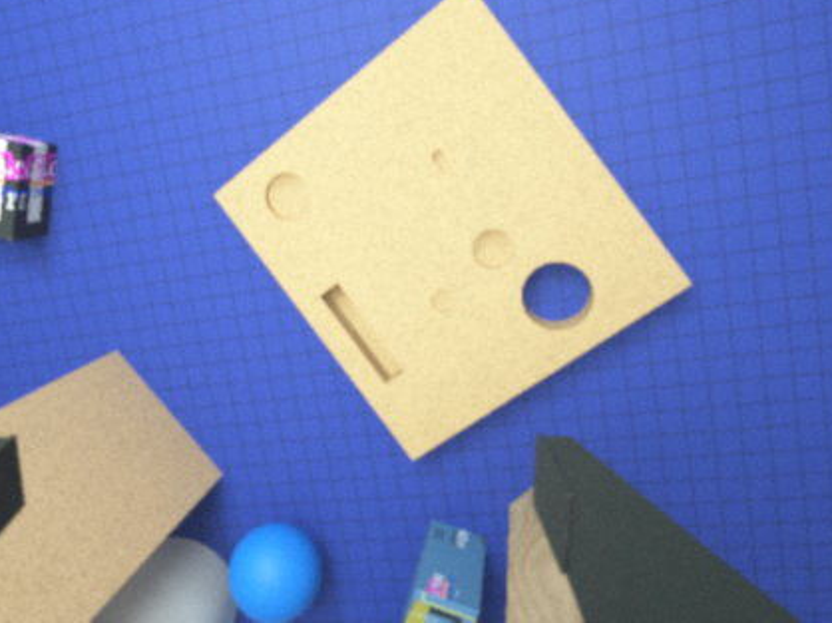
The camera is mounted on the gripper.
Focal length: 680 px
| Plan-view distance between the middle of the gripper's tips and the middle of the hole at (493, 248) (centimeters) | 2.5 centimetres |
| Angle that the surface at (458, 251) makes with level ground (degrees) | 0° |
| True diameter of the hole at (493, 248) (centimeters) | 2.2 centimetres |
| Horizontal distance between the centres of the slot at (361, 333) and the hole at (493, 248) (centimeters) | 8.9 centimetres |
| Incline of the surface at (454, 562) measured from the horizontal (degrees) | 90° |
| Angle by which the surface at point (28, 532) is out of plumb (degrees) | 0° |
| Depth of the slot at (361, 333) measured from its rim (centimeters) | 1.5 centimetres |
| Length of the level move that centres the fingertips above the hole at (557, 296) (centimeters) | 6.5 centimetres |
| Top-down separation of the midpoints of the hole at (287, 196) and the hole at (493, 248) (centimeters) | 11.8 centimetres |
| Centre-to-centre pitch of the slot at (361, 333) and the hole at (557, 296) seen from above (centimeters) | 11.0 centimetres |
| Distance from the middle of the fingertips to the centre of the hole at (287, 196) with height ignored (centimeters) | 9.4 centimetres |
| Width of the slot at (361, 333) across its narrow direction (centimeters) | 1.4 centimetres |
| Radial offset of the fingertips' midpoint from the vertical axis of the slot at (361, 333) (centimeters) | 7.2 centimetres |
